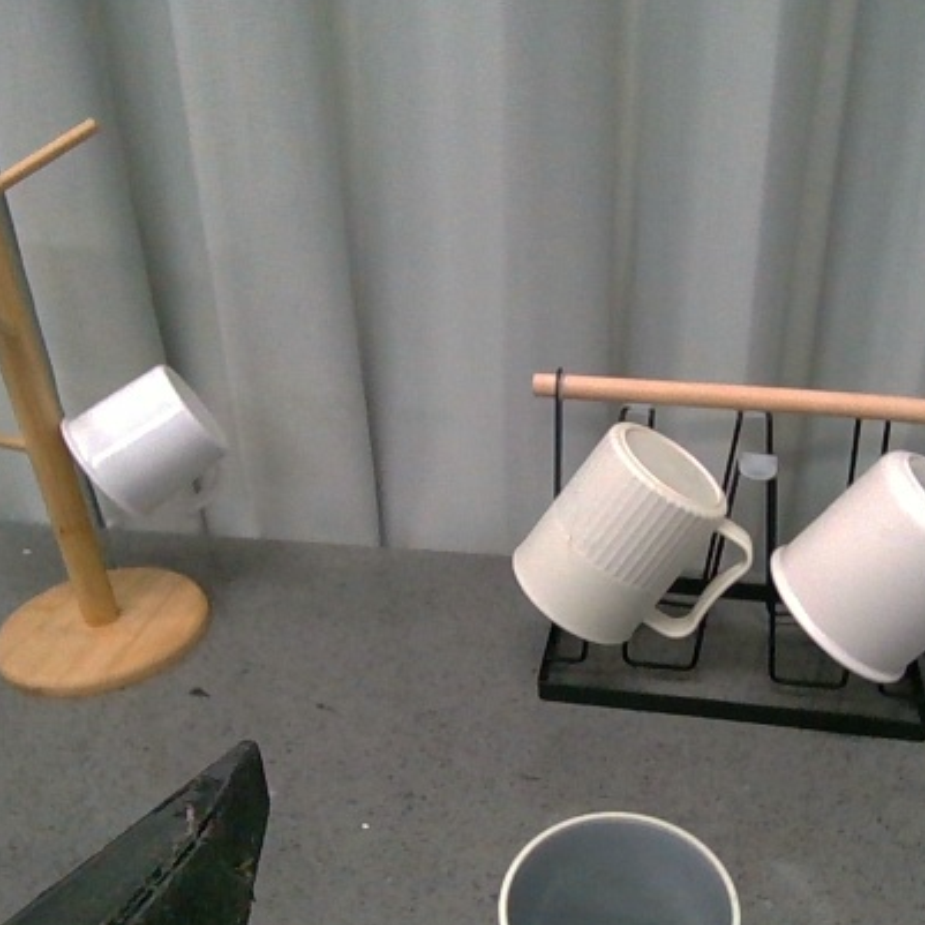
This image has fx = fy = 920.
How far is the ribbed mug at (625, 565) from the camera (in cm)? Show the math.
Physical size ≈ 11.4 cm
Edge pixels: (570, 634), (703, 469)
Size in the image = √((703 - 570)² + (634 - 469)²) = 212 px
Distance from the camera = focal length × physical size / size in the image = 920 × 11.4 / 212 = 49.5 cm
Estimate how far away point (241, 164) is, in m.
0.546
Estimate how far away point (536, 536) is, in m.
0.507
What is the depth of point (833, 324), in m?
0.624
